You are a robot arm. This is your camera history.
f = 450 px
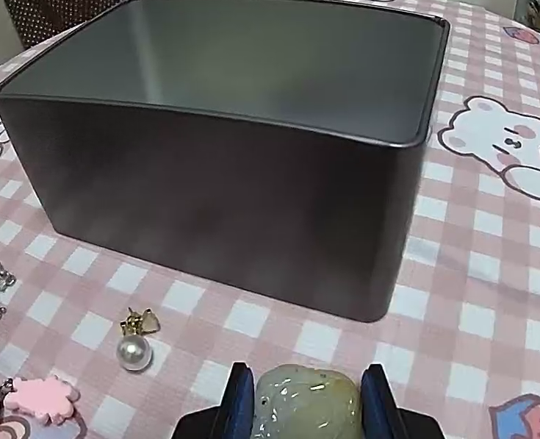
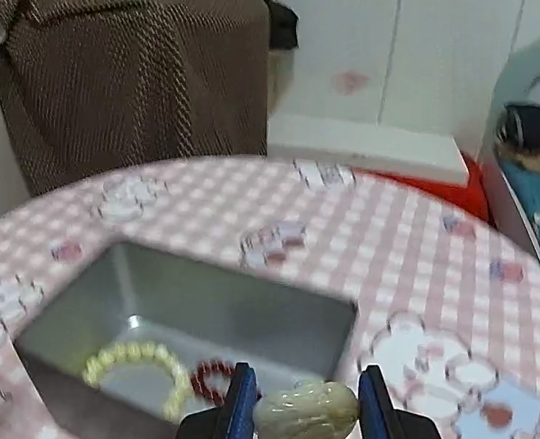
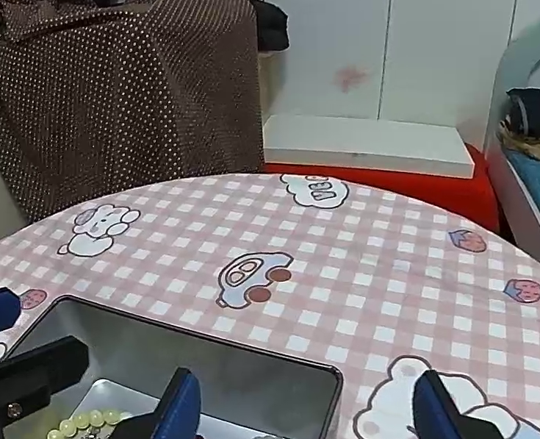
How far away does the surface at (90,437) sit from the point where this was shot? Around 20.8 cm.
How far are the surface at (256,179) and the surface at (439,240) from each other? Around 18.6 cm.
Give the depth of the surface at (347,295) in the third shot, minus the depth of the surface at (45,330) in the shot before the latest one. 9.6 cm.
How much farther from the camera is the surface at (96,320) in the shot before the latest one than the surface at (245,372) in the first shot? 13.3 cm.
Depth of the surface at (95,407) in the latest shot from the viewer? Around 22.6 cm.
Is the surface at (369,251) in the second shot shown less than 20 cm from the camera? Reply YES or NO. NO.
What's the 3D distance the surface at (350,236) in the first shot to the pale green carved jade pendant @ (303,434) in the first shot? Around 5.4 cm.
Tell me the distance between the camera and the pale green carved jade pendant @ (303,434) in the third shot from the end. Around 11.1 cm.
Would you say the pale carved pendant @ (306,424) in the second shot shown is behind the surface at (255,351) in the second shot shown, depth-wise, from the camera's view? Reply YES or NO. NO.
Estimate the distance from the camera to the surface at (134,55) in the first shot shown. Around 20.6 cm.
